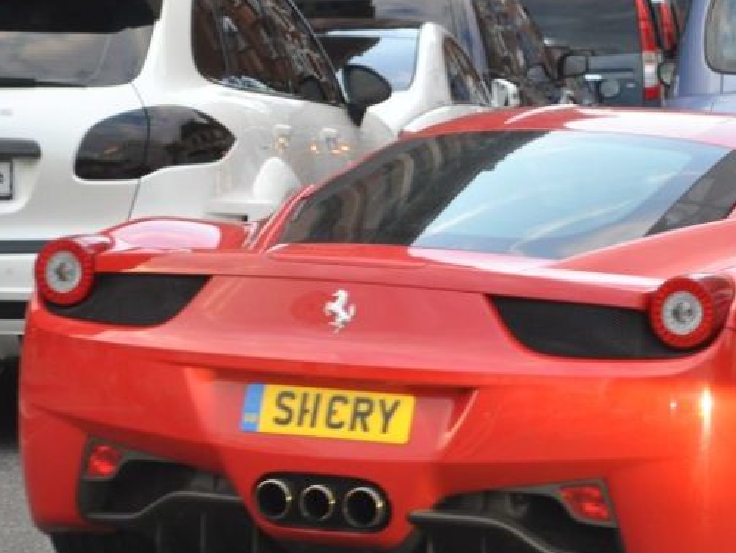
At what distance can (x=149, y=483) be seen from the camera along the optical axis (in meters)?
7.14

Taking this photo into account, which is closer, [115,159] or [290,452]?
[290,452]

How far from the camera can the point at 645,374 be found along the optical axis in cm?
656

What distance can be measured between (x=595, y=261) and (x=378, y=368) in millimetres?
611

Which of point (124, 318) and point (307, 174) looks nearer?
point (124, 318)

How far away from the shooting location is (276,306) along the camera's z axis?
22.9 ft

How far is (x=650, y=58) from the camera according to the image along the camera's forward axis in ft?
93.1

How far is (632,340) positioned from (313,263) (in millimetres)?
854

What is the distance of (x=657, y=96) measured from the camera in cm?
2807

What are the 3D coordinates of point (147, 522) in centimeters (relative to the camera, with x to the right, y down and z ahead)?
(-53, 60, 709)

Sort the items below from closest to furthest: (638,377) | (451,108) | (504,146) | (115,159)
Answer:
(638,377) < (504,146) < (115,159) < (451,108)

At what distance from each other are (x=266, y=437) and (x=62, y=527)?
0.86m

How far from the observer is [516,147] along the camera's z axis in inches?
307

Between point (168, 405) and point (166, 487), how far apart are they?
9.2 inches

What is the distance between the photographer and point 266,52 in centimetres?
1172

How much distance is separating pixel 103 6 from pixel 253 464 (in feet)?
14.0

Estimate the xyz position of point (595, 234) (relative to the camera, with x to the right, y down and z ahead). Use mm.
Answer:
(554, -102, 7110)

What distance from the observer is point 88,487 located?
7233 mm

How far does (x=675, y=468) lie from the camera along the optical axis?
6.54m

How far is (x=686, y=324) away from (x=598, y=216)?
2.27 feet

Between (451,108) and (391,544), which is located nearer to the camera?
(391,544)

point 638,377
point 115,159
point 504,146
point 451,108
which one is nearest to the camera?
point 638,377

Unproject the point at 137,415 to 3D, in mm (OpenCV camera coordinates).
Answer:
(-554, 334, 7050)
